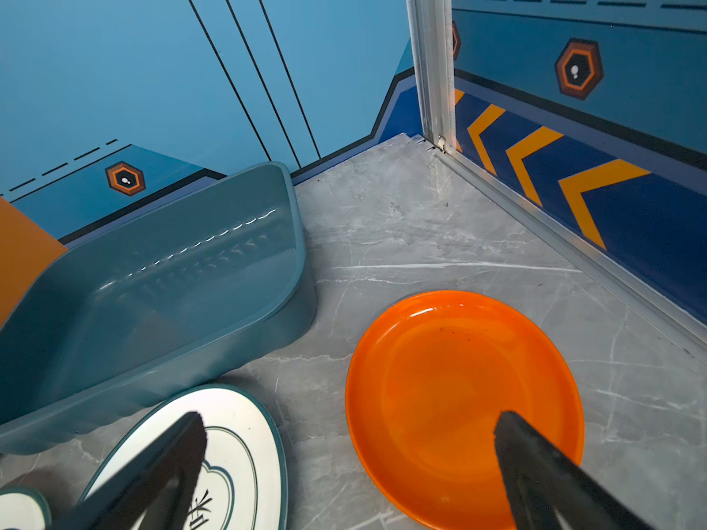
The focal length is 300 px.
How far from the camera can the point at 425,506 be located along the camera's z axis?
0.18m

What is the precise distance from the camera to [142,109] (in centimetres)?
36.4

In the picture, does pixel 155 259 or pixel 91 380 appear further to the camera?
pixel 155 259

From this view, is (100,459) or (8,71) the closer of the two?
(100,459)

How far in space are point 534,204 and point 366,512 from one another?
36.2 cm

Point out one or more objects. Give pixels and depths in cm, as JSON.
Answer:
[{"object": "orange plate", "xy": [452, 367], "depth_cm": 22.9}]

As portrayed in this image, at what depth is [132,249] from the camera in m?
0.41

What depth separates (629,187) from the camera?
0.26m

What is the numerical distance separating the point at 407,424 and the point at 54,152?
1.629 feet

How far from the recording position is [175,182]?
1.401 ft

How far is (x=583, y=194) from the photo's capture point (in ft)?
1.00

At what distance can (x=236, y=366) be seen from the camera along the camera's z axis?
0.28 metres

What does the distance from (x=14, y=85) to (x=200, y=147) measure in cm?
18.7

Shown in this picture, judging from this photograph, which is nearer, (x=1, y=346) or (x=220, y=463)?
(x=220, y=463)

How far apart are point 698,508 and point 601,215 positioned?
0.728ft

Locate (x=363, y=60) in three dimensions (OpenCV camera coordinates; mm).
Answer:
(13, -270, 412)

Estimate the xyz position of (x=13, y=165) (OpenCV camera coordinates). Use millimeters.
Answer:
(-419, -115, 354)

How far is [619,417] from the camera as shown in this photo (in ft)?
0.62
